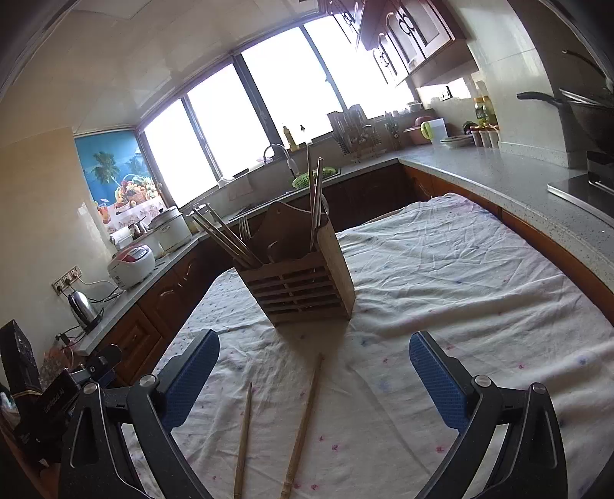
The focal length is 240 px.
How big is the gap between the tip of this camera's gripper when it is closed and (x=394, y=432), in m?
0.147

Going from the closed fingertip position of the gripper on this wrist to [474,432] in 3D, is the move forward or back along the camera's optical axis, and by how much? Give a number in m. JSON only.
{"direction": "back", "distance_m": 0.089}

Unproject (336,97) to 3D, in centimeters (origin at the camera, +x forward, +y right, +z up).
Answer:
(162.7, 20.7, 138.8)

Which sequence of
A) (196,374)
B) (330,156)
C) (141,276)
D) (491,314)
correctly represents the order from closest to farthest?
(196,374) < (491,314) < (141,276) < (330,156)

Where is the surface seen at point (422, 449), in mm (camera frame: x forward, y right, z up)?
(140, 95, -161)

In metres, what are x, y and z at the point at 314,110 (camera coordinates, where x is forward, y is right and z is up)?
(1.701, 0.024, 1.290)

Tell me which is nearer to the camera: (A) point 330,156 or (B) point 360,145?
(B) point 360,145

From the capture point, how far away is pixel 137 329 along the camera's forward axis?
905 mm

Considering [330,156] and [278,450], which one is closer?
[278,450]

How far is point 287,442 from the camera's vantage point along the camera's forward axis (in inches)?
7.78

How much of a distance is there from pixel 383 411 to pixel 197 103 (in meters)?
2.584

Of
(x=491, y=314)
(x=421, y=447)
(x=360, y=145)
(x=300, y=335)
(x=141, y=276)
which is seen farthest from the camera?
(x=360, y=145)

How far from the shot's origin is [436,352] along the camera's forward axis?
0.272 ft

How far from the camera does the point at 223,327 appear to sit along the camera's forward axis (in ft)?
1.488

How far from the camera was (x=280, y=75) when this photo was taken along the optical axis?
5.137ft

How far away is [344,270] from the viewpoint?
35.6 centimetres

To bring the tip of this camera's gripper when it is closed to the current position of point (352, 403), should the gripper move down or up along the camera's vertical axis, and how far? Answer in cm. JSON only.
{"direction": "down", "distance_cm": 11.2}

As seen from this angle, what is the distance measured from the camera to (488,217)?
0.395 m

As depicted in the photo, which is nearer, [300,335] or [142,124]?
[300,335]

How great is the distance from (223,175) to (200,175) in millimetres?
261

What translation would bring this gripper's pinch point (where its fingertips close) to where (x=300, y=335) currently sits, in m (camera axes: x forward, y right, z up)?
(0.220, -0.019, -0.074)

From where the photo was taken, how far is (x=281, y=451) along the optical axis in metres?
0.188

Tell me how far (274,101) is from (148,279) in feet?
5.642

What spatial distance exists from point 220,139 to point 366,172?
4.938ft

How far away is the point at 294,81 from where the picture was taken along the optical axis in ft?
5.224

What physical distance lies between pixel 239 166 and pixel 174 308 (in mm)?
1431

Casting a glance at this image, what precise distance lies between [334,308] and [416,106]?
6.236ft
